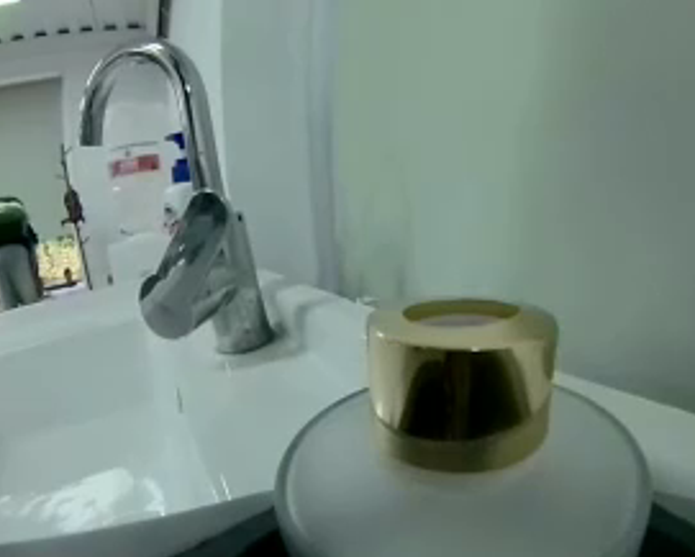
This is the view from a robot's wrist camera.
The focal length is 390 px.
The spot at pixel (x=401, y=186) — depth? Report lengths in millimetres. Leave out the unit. 420
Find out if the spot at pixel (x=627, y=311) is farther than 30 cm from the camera no
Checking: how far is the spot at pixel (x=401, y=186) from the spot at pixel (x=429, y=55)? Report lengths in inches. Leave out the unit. 5.5
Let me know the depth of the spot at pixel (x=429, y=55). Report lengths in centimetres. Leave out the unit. 34.8
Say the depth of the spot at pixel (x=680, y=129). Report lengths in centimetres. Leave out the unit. 15.6
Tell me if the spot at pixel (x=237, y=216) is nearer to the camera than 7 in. no
